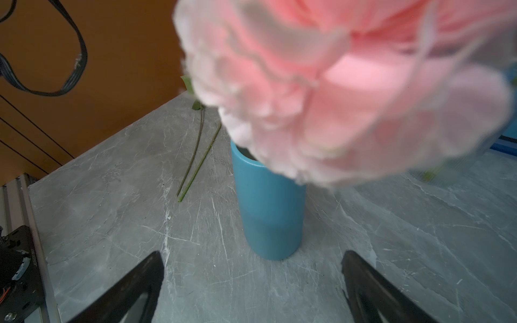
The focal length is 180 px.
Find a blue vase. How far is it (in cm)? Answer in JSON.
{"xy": [270, 195], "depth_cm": 17.0}
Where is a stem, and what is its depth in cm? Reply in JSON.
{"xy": [210, 145], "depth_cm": 49.4}
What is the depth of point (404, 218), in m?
0.315
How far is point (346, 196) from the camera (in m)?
0.354
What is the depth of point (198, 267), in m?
0.305
